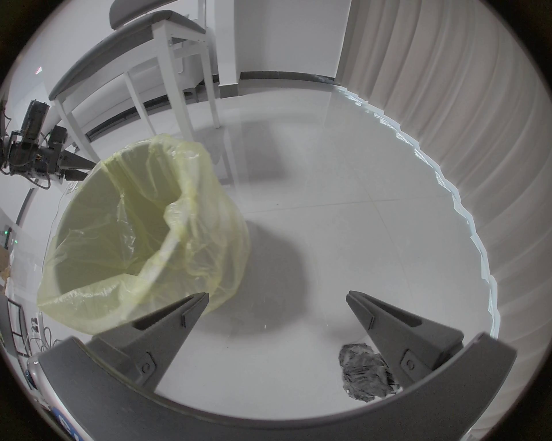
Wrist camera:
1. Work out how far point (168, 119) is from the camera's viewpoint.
695 mm
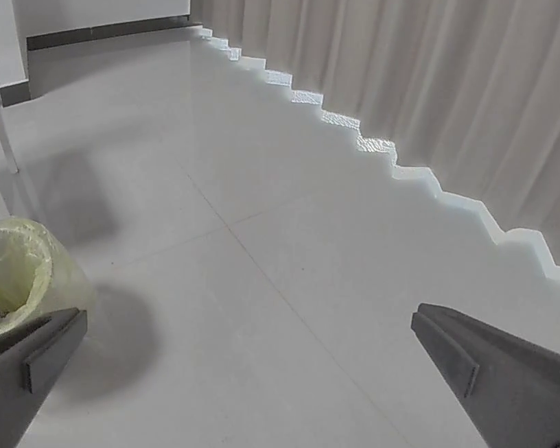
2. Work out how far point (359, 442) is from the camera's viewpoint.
623 mm
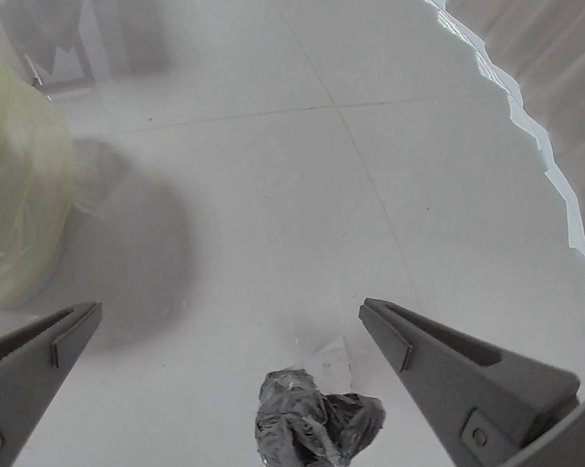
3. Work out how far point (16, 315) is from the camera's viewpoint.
227 mm
